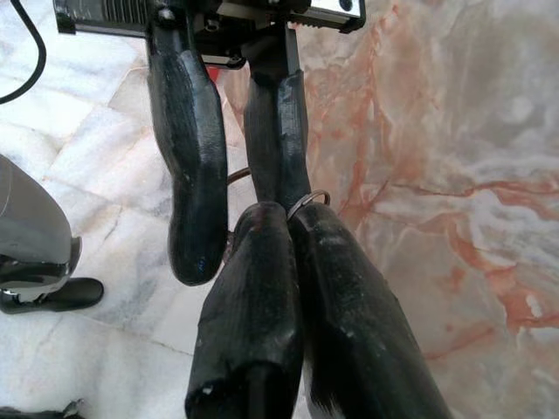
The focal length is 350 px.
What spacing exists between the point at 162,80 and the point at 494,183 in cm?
39.8

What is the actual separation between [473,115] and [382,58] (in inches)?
6.11

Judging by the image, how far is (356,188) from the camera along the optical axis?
56.7 cm

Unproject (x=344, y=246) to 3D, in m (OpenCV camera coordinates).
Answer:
(0.013, 0.009, 0.070)

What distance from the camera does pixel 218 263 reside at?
104 millimetres

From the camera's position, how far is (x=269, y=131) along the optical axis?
5.11 inches

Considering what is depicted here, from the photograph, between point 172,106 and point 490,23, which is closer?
point 172,106

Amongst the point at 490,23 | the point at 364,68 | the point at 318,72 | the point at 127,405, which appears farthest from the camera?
the point at 127,405

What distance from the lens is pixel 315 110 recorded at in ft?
2.02

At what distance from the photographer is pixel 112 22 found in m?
0.11

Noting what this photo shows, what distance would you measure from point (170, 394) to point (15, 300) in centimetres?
36.9

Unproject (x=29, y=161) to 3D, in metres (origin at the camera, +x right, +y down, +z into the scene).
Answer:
(-0.626, -0.103, 0.870)

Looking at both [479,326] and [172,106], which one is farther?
[479,326]

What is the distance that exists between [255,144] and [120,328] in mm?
776

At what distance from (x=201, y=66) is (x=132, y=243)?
0.84 meters

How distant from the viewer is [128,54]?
3.693 feet

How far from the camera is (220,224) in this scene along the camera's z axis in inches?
4.07

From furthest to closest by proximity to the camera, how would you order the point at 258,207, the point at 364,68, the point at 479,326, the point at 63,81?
1. the point at 63,81
2. the point at 364,68
3. the point at 479,326
4. the point at 258,207

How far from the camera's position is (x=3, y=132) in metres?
0.88

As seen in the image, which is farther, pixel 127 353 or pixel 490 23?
pixel 127 353

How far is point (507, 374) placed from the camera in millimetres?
413

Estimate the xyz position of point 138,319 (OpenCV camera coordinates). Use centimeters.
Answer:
(-32.1, 26.7, 79.2)

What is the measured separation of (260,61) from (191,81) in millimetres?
44
